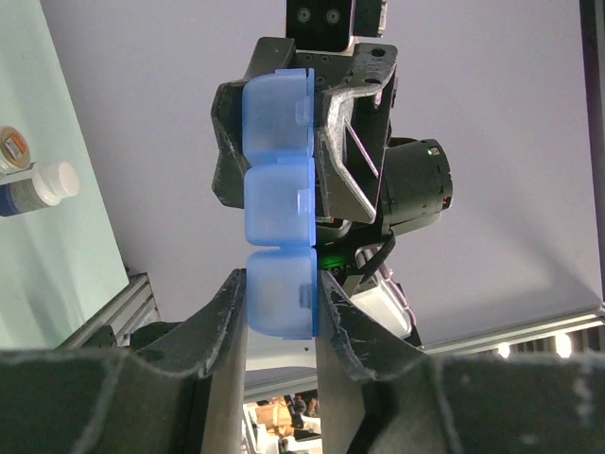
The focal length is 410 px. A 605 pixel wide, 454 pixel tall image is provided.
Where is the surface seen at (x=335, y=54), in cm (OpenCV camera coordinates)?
(1.8, -9.8, 23.2)

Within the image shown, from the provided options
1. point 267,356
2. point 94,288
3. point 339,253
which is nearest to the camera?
point 339,253

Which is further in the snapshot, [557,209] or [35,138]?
[557,209]

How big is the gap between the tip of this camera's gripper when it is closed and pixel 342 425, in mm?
76

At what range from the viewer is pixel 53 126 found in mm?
593

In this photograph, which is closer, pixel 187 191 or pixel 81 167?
pixel 81 167

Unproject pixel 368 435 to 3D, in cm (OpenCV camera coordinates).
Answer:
(1.0, 3.1, 6.1)

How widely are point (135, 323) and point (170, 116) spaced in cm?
38.4

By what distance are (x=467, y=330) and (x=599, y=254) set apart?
1.043 feet

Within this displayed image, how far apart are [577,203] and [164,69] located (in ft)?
2.812

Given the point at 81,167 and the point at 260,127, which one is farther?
the point at 81,167

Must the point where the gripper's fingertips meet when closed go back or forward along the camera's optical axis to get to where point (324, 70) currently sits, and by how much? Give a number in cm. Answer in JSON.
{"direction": "forward", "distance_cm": 7.6}

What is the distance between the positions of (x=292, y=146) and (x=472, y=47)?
781 millimetres

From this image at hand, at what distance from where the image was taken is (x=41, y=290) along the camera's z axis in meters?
0.480

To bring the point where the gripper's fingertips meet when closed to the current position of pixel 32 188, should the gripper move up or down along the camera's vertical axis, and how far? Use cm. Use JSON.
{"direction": "up", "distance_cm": 5.9}

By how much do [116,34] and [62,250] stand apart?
42.0 centimetres

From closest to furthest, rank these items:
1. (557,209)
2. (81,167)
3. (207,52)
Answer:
(81,167)
(207,52)
(557,209)

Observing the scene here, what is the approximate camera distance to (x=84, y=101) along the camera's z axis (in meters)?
0.736

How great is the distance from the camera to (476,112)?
0.790 meters

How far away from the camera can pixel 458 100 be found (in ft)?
2.569

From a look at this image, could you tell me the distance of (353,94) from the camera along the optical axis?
165 millimetres

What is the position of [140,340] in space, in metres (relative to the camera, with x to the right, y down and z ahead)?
(-0.198, 0.138, 0.487)

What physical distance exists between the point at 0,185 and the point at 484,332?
0.894 meters

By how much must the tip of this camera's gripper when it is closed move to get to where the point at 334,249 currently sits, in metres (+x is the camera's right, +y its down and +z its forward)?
(0.031, -0.002, 0.170)

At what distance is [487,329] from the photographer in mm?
886

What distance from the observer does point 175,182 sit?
78.0cm

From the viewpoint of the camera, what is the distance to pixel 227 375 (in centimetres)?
8.1
